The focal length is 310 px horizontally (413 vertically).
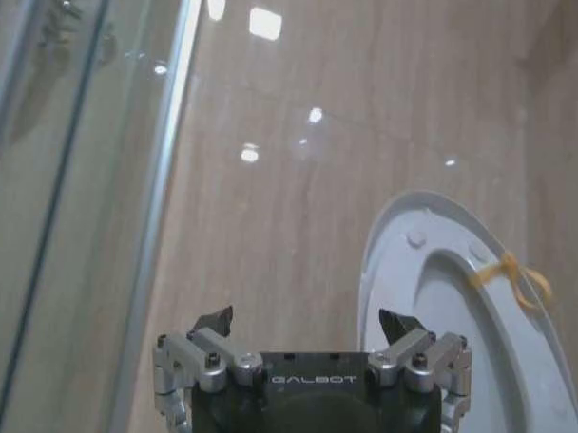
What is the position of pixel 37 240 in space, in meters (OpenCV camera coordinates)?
(-0.271, 0.020, 0.332)

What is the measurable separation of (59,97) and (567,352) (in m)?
1.105

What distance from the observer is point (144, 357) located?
646 millimetres

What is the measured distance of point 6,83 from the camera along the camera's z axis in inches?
12.65

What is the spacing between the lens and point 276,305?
72.8 cm

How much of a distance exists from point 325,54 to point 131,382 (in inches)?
30.62

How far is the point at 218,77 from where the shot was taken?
814mm

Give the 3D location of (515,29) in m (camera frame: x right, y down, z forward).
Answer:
(0.771, -0.477, 1.029)

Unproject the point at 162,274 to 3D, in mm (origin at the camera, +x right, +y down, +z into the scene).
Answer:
(-284, 98, 687)

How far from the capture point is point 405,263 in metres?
0.526

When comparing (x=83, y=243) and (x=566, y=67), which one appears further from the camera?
(x=566, y=67)

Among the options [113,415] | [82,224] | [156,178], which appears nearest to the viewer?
[82,224]

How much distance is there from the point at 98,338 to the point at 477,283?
2.210 feet

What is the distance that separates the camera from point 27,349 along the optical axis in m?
0.331

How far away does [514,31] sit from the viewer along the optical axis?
102.8 centimetres

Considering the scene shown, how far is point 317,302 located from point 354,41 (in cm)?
57.7

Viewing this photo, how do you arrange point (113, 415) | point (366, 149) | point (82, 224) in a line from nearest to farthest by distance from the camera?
1. point (82, 224)
2. point (113, 415)
3. point (366, 149)

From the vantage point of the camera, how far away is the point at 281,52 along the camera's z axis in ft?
2.810

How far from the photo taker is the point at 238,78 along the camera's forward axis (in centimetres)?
82.3

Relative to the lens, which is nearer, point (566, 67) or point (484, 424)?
point (484, 424)

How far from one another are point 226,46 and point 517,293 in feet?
2.591

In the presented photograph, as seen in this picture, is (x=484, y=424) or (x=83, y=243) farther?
(x=484, y=424)

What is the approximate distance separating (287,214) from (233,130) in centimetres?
21.3
